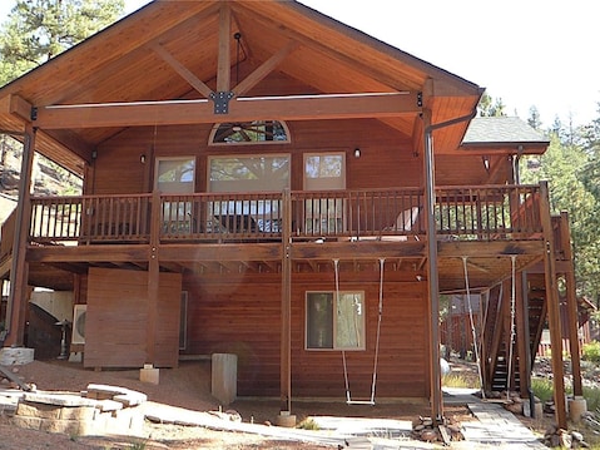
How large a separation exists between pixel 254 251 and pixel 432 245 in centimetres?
321

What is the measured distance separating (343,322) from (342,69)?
5435 mm

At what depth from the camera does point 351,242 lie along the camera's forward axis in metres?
10.8

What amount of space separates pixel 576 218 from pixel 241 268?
47.4ft

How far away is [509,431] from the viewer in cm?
950

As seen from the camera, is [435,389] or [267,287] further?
[267,287]

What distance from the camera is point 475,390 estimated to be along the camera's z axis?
51.4ft

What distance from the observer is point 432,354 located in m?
9.59

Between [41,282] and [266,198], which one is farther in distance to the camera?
[41,282]

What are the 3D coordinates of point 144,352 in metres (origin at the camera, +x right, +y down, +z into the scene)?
(-3.20, 2.63, 12.48)

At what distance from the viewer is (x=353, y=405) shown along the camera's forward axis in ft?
41.5

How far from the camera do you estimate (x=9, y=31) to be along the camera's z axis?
2542 centimetres

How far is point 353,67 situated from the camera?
11.3 meters

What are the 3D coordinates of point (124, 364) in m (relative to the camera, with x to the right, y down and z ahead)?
(-3.54, 2.80, 12.21)

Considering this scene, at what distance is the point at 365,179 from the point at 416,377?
4445 mm

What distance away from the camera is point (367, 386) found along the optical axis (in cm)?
1313

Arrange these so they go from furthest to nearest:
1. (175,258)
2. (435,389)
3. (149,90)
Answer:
1. (149,90)
2. (175,258)
3. (435,389)

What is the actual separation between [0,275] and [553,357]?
1050 centimetres

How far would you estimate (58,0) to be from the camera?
25.4 metres

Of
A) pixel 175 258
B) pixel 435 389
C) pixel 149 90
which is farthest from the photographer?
pixel 149 90

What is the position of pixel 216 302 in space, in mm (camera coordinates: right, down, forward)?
(-1912, 1768, 13795)

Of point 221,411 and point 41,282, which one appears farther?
point 41,282

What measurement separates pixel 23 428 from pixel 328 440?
3.79 meters
